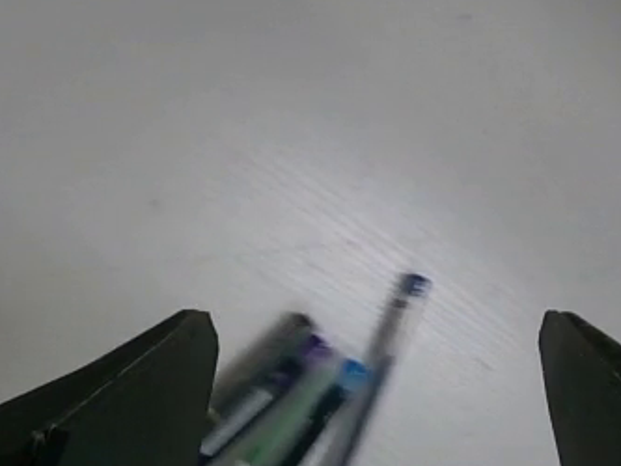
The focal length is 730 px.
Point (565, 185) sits 32.1 cm from the camera.
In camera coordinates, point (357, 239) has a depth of 28.7 cm.
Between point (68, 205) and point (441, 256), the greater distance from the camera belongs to point (441, 256).
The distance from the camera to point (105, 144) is 25.8 cm.
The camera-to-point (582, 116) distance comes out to 32.5 cm.
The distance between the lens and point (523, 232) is 31.3 cm.
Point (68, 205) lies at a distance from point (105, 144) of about 2.4 cm.
